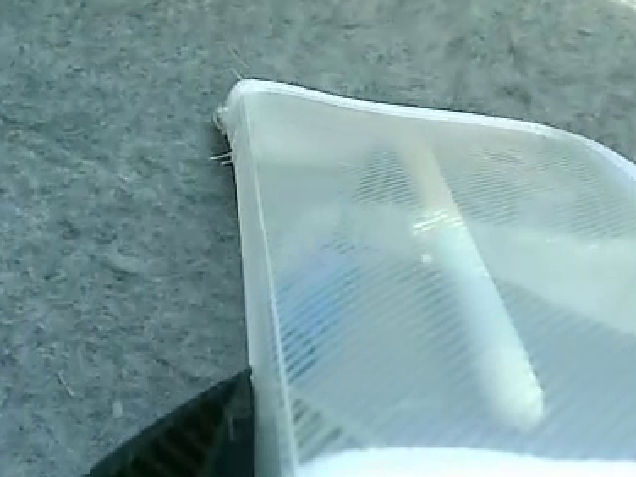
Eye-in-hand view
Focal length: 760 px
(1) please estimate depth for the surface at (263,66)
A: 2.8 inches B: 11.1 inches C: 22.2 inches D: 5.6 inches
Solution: B: 11.1 inches
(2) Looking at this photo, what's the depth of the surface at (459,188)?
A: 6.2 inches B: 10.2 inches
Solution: B: 10.2 inches
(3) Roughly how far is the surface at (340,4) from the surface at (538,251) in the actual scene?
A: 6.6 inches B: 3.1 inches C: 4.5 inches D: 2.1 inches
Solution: C: 4.5 inches
